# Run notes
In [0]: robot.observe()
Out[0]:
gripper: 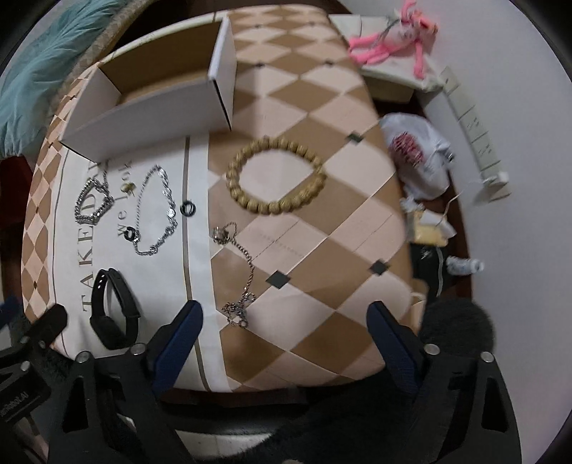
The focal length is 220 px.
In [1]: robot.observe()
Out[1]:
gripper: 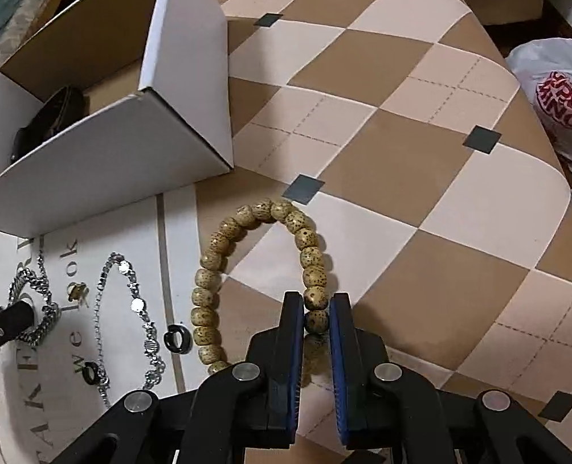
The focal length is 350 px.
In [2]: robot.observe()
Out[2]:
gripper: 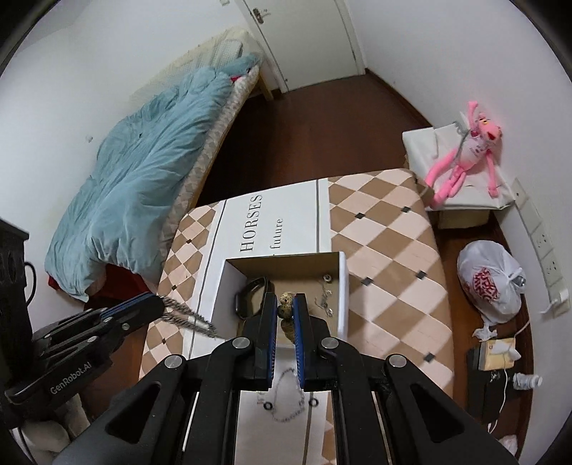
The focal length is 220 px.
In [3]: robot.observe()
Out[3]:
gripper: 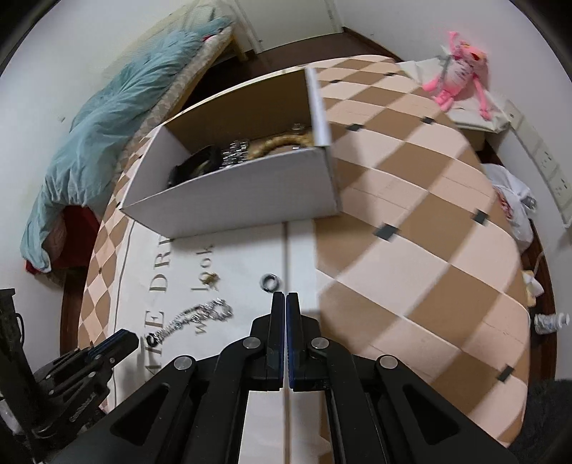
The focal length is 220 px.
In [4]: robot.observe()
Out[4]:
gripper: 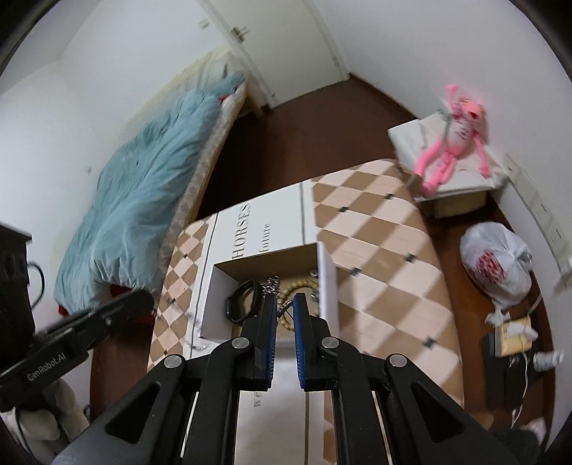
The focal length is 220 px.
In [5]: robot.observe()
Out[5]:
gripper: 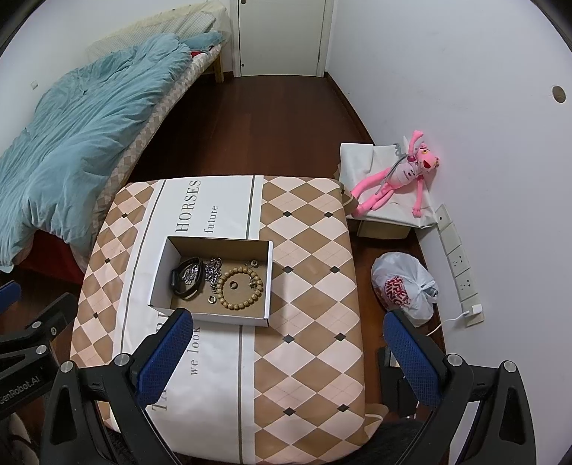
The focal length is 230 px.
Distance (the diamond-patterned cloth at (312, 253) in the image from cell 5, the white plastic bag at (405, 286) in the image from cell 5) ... 41.9 cm.
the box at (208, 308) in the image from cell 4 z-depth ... 29.8 cm.
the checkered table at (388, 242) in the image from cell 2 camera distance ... 31.8 cm.
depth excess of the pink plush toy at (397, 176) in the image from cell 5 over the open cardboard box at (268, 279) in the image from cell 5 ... 48.7 cm.
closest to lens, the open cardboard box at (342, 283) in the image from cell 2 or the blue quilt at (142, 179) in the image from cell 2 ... The open cardboard box.
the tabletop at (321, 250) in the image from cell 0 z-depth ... 17.2 cm.
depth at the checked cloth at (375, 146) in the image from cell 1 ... 14.8 cm.
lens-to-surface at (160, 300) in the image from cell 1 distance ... 16.2 cm.
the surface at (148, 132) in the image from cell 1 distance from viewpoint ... 12.5 cm.
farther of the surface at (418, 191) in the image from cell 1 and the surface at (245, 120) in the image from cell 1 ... The surface at (245, 120) in the image from cell 1.
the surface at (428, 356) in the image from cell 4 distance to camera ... 19.3 cm.
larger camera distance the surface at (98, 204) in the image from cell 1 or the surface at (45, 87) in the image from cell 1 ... The surface at (45, 87) in the image from cell 1.
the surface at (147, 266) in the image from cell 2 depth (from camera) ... 48.0 cm.
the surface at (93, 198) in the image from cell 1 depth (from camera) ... 16.9 cm.
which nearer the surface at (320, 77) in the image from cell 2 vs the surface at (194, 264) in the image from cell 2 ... The surface at (194, 264) in the image from cell 2.
